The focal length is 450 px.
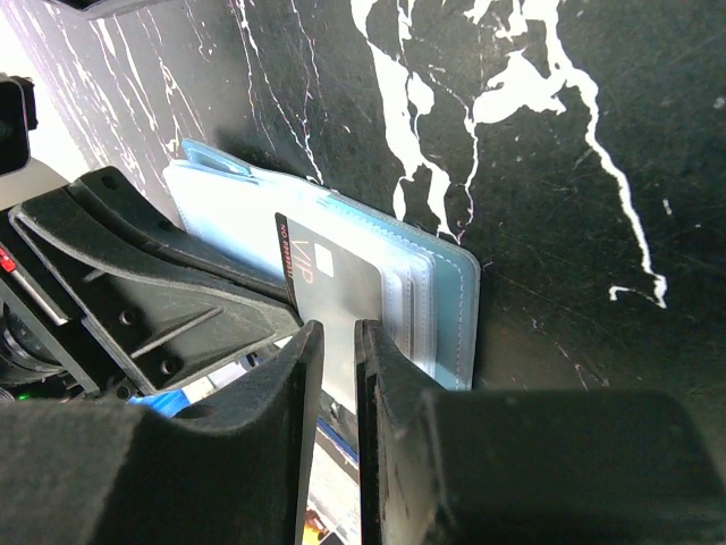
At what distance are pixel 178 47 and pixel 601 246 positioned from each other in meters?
0.175

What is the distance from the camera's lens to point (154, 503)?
3.1 centimetres

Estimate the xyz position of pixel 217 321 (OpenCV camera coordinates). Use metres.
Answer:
(-0.064, 0.020, 0.195)

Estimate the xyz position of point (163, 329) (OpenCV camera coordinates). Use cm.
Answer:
(-9.1, 2.4, 20.2)

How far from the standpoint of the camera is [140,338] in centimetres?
20.1

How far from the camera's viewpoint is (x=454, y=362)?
0.136 meters

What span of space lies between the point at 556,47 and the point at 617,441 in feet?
0.210

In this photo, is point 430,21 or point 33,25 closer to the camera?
point 430,21

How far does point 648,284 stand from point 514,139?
3.7cm

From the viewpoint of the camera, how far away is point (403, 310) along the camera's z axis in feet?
0.440

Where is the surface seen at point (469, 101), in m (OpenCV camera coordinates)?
(0.021, -0.035, 0.089)

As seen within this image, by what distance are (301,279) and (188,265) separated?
60 millimetres

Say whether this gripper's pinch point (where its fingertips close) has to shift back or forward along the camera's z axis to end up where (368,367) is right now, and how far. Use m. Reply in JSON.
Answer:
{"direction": "back", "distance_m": 0.050}

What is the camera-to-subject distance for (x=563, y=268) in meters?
0.093

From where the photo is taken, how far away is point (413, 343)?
0.140 meters

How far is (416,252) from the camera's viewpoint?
12.1 centimetres

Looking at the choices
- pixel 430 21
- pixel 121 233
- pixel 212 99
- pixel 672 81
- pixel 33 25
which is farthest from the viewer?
pixel 33 25

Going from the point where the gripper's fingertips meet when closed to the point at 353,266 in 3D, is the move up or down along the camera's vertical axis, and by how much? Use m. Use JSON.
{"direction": "up", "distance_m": 0.020}

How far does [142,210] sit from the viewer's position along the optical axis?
20.8 cm

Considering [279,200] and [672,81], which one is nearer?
[672,81]

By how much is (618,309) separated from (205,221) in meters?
0.165

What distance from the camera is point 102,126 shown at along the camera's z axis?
1.221 ft

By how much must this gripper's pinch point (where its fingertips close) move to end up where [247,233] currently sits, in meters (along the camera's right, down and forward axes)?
(-0.040, -0.035, 0.034)

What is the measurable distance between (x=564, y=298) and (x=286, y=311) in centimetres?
11.7

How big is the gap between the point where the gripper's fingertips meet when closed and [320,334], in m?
0.012

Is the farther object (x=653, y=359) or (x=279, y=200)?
(x=279, y=200)

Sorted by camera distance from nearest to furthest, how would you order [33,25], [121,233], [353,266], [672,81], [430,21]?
[672,81] < [430,21] < [353,266] < [121,233] < [33,25]
